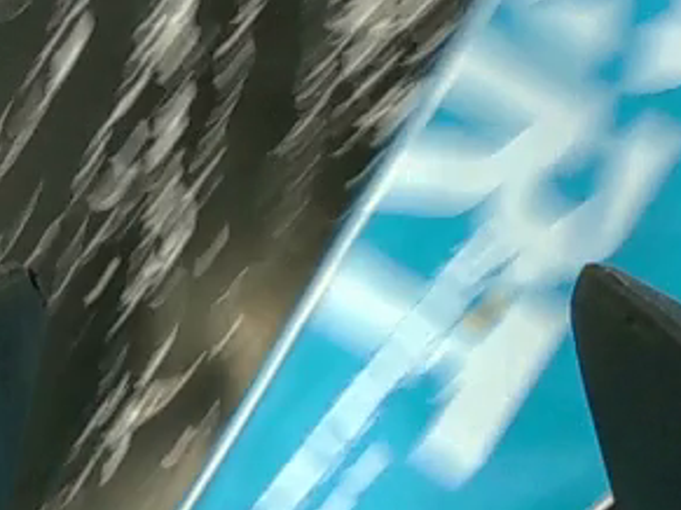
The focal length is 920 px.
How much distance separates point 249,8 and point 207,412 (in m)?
0.199

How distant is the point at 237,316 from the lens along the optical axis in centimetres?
44.2

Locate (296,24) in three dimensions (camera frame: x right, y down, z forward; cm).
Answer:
(-2.2, -11.4, 44.3)

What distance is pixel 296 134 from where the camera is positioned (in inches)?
17.33

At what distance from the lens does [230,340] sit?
0.442 meters

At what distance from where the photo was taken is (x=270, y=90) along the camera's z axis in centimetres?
44.4

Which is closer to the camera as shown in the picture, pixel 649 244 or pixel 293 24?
pixel 649 244

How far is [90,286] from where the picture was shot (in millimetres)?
459

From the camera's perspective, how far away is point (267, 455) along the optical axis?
0.420m

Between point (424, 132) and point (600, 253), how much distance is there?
0.093 meters

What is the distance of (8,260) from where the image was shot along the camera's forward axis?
46.9 centimetres

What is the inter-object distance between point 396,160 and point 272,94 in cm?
7.5

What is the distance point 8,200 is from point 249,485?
19.3cm

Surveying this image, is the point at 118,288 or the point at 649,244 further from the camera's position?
the point at 118,288

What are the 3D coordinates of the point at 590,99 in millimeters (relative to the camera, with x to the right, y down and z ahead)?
(110, -69, 400)

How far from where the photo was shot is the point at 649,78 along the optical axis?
395 mm

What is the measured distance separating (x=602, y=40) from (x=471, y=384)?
0.161 m

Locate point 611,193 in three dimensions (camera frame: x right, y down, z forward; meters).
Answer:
(0.117, -0.027, 0.397)

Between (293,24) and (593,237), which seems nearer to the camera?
(593,237)

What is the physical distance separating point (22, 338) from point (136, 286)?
32.1 centimetres

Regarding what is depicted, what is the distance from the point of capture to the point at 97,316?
45.7 cm
